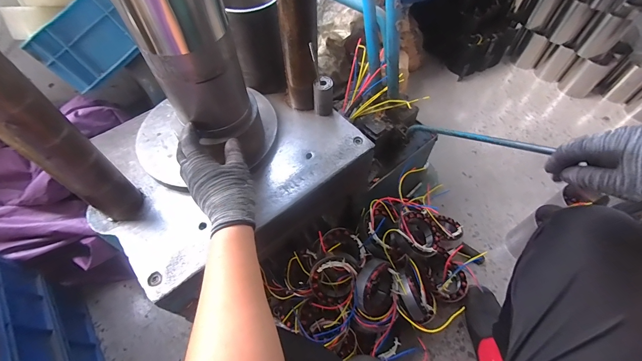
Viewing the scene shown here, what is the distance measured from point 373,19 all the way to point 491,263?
75.5 cm

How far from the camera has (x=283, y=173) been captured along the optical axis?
0.560m

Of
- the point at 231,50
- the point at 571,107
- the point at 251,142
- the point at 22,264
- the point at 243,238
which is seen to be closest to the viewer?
the point at 243,238

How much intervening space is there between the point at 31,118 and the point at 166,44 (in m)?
0.169

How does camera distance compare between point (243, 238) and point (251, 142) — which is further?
point (251, 142)

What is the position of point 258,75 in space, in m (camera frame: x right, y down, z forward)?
(-0.131, -0.218, 0.632)

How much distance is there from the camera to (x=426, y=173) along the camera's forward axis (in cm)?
106.2

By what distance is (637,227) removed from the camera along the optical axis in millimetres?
437

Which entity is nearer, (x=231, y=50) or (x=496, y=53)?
(x=231, y=50)

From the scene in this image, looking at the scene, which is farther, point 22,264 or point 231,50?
point 22,264

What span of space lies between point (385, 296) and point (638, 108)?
1.385 m

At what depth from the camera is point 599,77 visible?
1.200 meters

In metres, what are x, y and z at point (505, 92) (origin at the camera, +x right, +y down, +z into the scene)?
(0.803, -0.384, 1.318)

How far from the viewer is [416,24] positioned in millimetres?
1340

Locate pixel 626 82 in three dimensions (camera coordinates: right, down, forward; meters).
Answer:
(1.206, -0.385, 1.199)

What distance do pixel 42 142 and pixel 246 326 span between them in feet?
1.047

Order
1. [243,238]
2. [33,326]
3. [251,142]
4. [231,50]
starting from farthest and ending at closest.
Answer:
[33,326] → [251,142] → [231,50] → [243,238]

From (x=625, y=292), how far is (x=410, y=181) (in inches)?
26.14

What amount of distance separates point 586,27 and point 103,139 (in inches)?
63.09

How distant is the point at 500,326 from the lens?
66.8cm

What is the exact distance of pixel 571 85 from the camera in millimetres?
1278

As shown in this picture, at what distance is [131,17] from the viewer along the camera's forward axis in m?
0.339

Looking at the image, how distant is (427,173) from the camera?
1.064 metres
